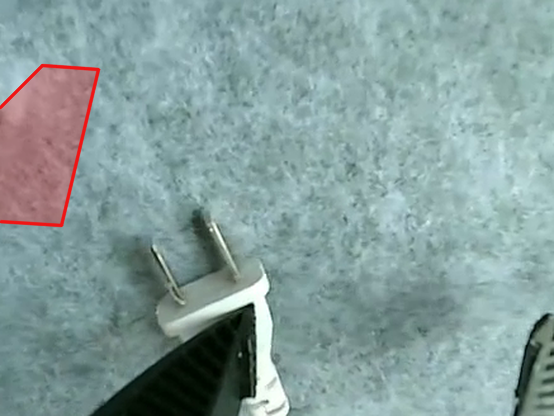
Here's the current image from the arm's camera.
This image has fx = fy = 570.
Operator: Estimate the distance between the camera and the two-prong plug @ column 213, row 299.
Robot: Around 0.116 metres.
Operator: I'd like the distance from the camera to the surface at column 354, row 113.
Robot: Around 0.108 metres.
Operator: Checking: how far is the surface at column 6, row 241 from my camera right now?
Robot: Around 0.115 metres.
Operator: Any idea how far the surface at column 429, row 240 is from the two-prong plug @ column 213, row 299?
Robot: Around 0.046 metres.
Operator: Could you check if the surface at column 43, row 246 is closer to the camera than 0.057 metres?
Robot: No.
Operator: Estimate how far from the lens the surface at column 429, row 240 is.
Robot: Around 0.117 metres.
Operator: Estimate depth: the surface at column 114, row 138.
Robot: Around 0.109 metres.
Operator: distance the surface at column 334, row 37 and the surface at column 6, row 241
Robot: Around 0.074 metres.
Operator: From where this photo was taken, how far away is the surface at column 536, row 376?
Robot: Around 0.099 metres.
